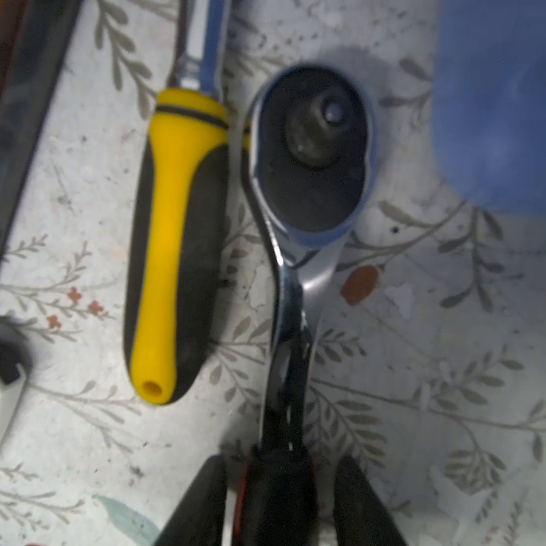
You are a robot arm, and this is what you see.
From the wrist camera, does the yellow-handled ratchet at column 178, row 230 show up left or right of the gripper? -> Left.
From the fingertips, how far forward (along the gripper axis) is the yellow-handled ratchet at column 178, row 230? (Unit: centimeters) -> 0.7 centimeters.
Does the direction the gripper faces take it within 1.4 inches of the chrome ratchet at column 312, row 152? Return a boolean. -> False
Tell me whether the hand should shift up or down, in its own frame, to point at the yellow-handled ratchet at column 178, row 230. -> Up.
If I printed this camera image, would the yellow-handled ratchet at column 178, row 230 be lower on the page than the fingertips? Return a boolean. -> False.
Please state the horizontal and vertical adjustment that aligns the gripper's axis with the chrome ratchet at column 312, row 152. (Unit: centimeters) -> 0.7 centimeters to the right / 8.0 centimeters up.
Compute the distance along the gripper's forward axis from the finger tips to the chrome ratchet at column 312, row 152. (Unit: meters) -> 0.008 meters.
